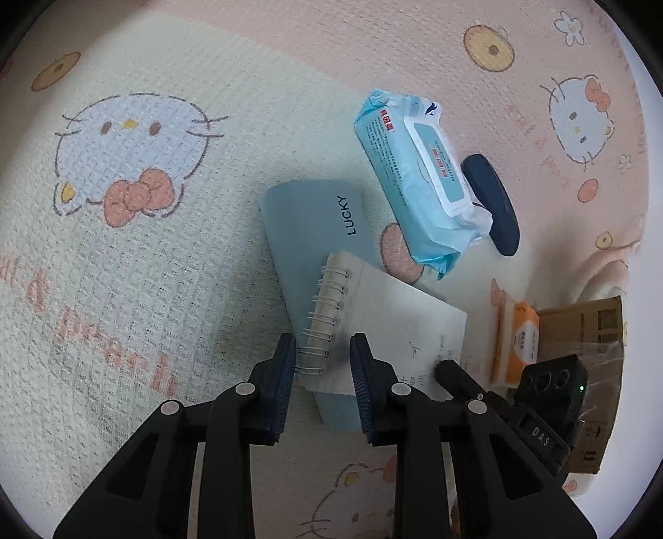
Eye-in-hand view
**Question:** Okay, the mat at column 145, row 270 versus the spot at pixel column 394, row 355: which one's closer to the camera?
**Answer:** The mat at column 145, row 270, I think.

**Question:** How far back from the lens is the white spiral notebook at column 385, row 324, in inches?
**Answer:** It's about 5.8 in away.

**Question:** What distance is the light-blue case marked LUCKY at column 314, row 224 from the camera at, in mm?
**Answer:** Approximately 148 mm.

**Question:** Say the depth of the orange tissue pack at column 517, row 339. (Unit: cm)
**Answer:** 24.1 cm, roughly.

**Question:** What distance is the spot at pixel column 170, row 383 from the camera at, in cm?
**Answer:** Close to 11.3 cm.

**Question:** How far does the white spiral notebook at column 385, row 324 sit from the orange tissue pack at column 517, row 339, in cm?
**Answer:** The distance is about 22.6 cm.

